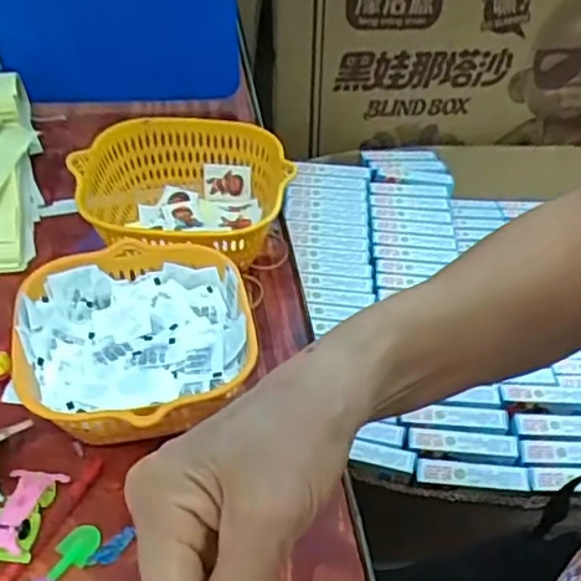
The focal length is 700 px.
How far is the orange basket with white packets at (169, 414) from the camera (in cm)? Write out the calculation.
Edge pixels: (10, 340), (257, 340)
Actual size ≈ 15.5 cm
Size in pixels = 257 - 10 = 247 px
Distance from the camera = focal length * actual size / size in pixels = 700 * 15.5 / 247 = 43.9 cm
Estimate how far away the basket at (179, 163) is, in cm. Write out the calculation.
Edge pixels: (66, 162), (282, 203)
Actual size ≈ 16.9 cm
Size in pixels = sqrt((282 - 66)^2 + (203 - 162)^2) = 220 px
Distance from the camera = focal length * actual size / size in pixels = 700 * 16.9 / 220 = 53.8 cm
